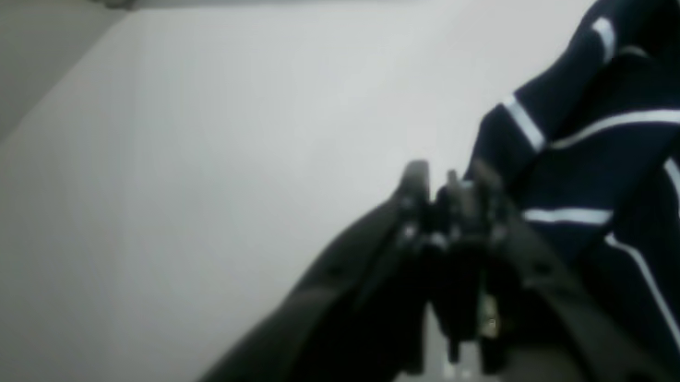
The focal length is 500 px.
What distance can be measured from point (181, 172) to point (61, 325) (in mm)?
106

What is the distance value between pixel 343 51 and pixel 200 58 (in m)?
0.073

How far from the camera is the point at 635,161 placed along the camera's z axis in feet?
0.451

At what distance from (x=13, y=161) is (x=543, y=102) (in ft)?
0.922

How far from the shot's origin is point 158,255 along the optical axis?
9.75 inches

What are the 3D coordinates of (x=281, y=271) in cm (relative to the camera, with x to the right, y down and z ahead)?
(-2.2, 3.3, 21.1)

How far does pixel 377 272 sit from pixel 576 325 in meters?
0.035

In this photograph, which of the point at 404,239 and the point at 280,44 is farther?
the point at 280,44

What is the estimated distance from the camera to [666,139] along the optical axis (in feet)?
0.446

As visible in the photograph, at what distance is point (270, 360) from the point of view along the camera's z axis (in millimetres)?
67

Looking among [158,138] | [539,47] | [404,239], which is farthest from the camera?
[158,138]

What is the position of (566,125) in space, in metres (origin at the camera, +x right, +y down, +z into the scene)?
(0.071, -0.021, 0.147)

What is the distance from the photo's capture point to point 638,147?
0.137 meters

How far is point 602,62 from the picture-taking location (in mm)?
140

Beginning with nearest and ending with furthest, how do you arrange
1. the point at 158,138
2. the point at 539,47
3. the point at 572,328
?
the point at 572,328, the point at 539,47, the point at 158,138

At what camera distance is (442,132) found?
0.180m

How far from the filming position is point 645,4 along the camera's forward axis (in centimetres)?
13.8

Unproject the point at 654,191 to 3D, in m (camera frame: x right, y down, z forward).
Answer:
(0.096, 0.000, 0.138)

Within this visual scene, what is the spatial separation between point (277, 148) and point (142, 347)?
4.47 inches

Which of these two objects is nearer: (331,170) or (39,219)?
(331,170)

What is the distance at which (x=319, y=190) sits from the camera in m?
0.205

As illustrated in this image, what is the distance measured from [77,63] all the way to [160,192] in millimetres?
88

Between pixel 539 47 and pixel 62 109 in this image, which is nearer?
pixel 539 47
